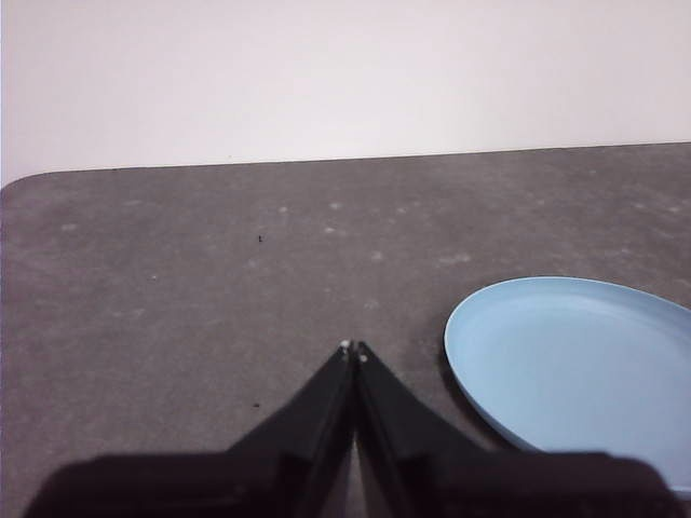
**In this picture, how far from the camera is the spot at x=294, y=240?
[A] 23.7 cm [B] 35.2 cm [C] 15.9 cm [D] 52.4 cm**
D

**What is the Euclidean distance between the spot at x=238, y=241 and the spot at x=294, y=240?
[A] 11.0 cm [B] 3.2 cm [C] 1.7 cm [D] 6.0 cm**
D

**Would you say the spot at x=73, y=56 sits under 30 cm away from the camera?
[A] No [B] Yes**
A

